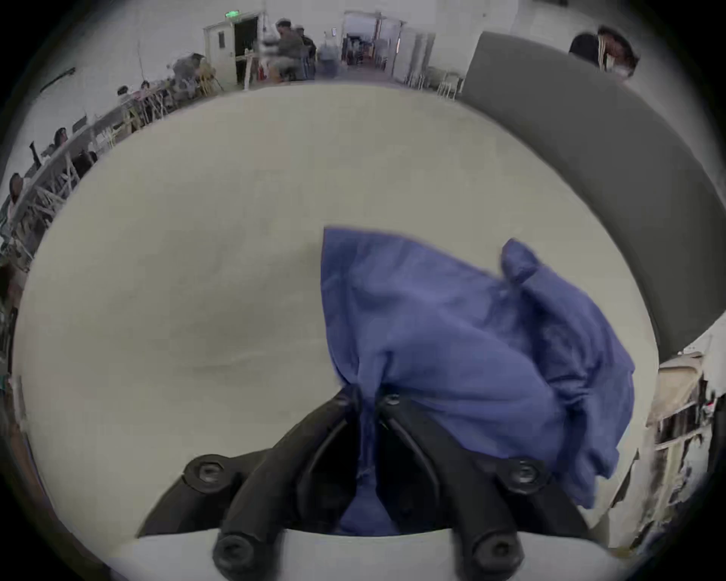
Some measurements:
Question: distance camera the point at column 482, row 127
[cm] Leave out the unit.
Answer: 52.7

